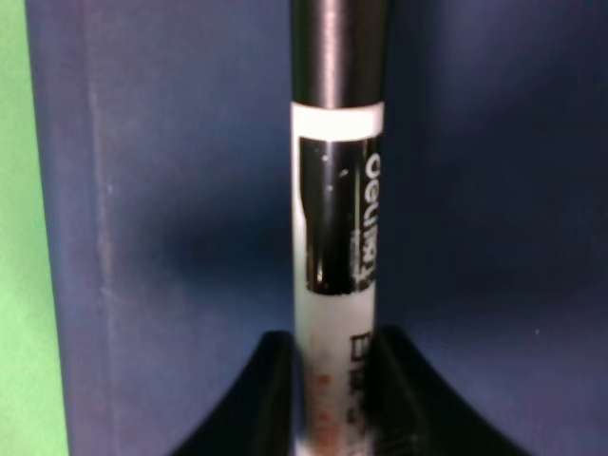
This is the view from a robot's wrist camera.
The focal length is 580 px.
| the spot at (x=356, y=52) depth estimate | 0.088 meters |
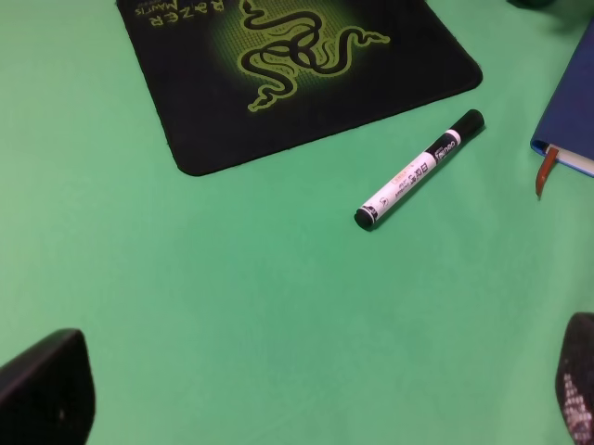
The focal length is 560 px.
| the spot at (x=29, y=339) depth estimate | 0.368 meters |
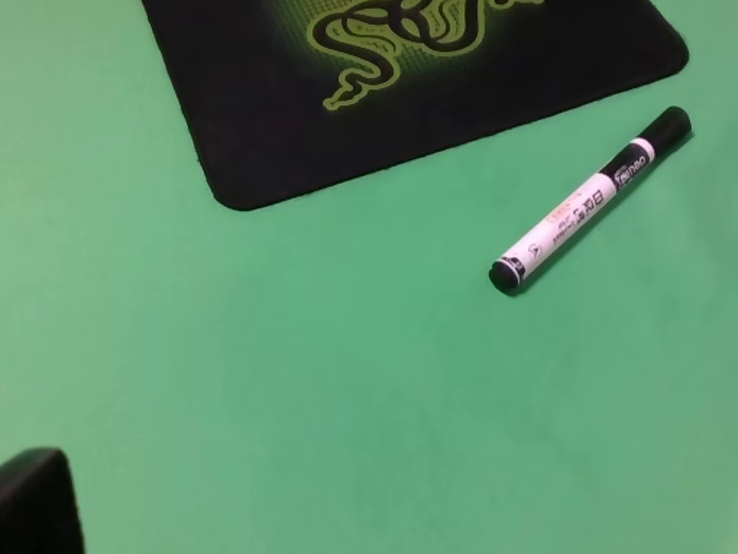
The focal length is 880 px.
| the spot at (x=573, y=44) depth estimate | 0.502 meters |
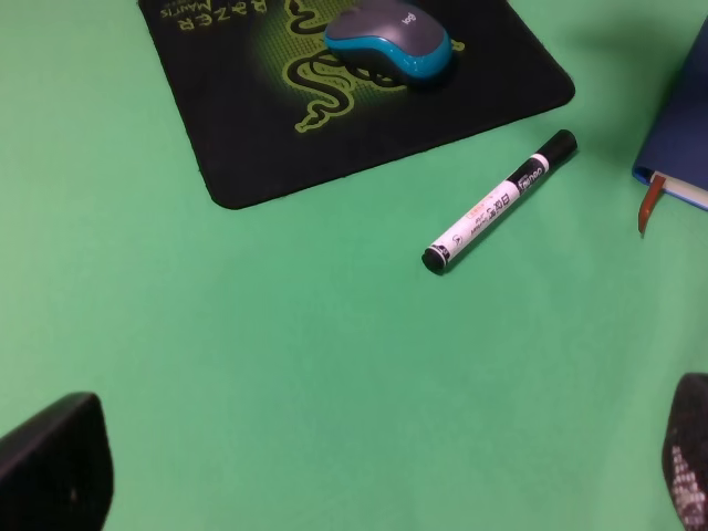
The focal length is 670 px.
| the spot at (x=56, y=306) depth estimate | 0.401 meters |
